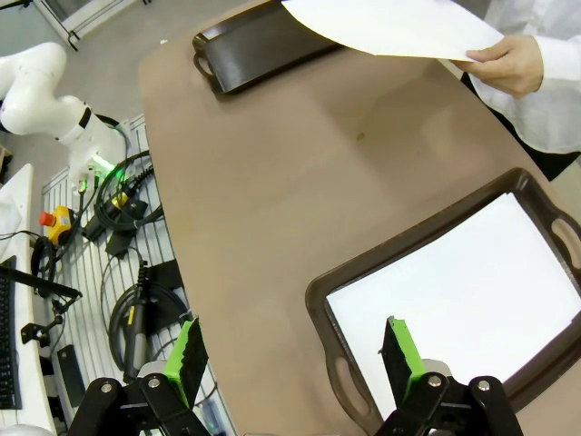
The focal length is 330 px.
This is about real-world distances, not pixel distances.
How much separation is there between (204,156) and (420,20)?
42.5cm

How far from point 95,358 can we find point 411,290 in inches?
27.51

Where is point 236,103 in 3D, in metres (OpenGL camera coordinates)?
(-0.110, 0.242, -0.613)

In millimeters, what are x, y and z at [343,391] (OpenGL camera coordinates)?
(61, -197, -352)

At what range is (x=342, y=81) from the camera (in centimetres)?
57.5

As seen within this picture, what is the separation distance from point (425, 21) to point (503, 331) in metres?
0.407

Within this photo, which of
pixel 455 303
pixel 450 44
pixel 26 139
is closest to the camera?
pixel 450 44

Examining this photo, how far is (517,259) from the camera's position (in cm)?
38.0

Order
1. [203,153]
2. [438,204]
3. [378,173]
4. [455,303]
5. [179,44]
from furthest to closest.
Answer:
[179,44] → [203,153] → [378,173] → [438,204] → [455,303]

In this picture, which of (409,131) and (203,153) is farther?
(203,153)

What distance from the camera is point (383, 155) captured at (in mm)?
495

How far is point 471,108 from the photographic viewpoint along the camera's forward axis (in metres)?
0.492

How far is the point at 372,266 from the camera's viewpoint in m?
0.425

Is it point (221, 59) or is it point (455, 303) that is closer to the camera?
point (455, 303)

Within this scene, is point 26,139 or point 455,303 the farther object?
point 26,139

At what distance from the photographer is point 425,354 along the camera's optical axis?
0.368 meters

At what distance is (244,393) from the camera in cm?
40.5

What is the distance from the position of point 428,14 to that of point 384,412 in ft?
1.657

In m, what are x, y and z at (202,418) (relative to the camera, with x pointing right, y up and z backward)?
(-0.167, -0.363, -0.528)

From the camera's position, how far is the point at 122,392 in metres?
0.085

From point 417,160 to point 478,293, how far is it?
0.223m

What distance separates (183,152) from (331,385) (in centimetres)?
48.1

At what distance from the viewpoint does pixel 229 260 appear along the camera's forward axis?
48.7cm
